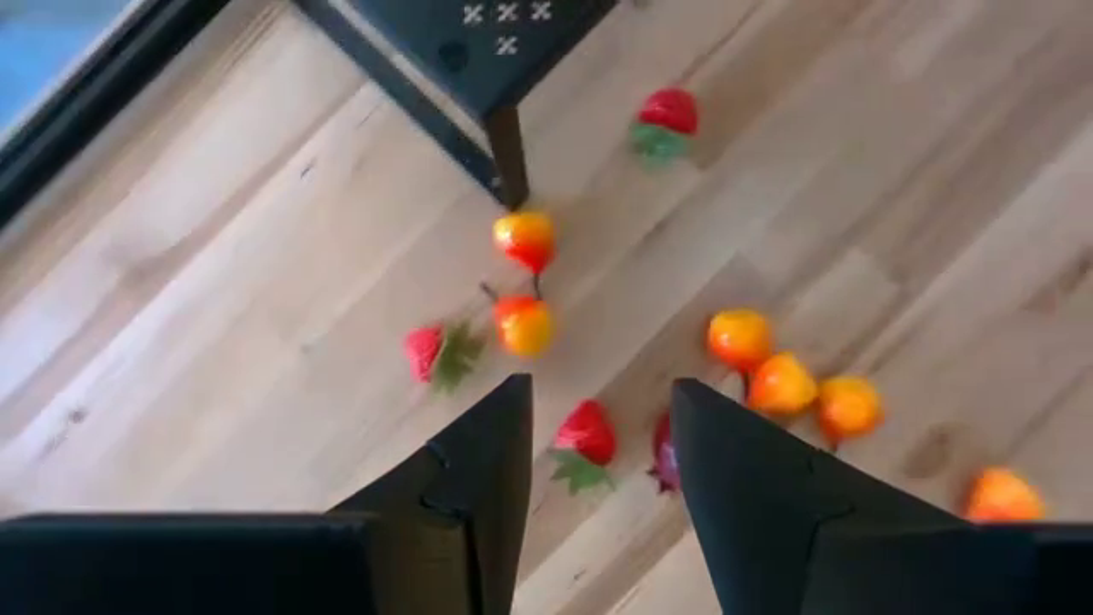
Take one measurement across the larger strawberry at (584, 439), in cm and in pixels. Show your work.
Real span ≈ 4.4 cm
Edges: (584, 402), (584, 487)
Span in pixels = 487 - 402 = 85 px
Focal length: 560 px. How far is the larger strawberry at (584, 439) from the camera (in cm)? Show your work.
Distance = focal length · real span / span in pixels = 560 · 4.4 / 85 = 29.0 cm
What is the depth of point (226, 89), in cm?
32.4
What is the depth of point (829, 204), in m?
0.312
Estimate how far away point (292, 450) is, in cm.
31.3
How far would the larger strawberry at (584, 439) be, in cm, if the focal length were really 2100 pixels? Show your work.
Distance = focal length · real span / span in pixels = 2100 · 4.4 / 85 = 108.7 cm
